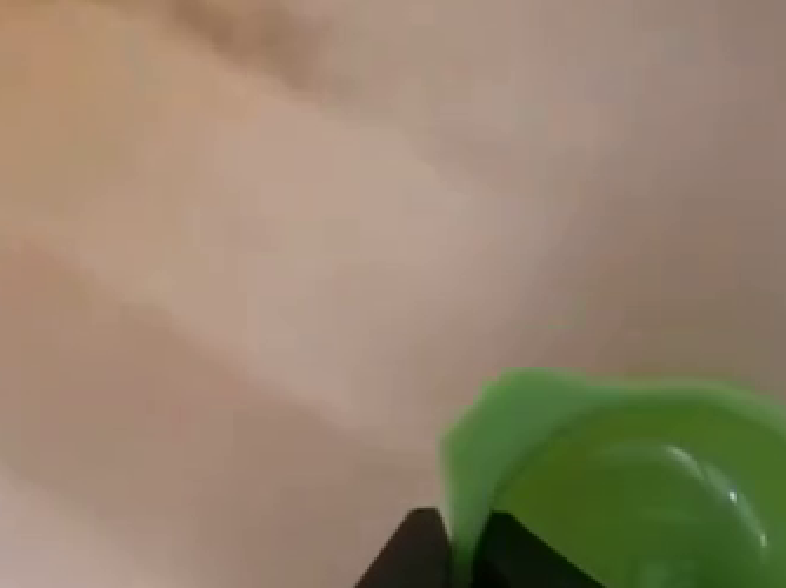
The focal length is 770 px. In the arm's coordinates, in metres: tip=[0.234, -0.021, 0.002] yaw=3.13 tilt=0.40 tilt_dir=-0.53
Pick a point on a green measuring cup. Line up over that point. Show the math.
Green measuring cup: pixel (678, 556)
Spot straight below the gripper: (498, 512)
Gap right in the image ≈ 0.028 m
Gap up in the image ≈ -0.002 m
Image right, in the arm's axes = (cos(yaw), sin(yaw)) = (cos(3.13), sin(3.13)) = (-1.000, 0.012)
Image up, in the arm's axes = (-sin(yaw), cos(yaw)) = (-0.012, -1.000)
Move = gap right × image right + gap up × image up = 0.028 × (-1.000, 0.012) + (-0.002) × (-0.012, -1.000) = (-0.028, 0.002) m
New position = tip + move = (0.234, -0.021) + (-0.028, 0.002) = (0.206, -0.019) m
Distance to move = √((-0.028)² + 0.002²) = 0.028 m
Lined up before moving (within 0.02 m)? 0.028 ≥ 0.02, so no
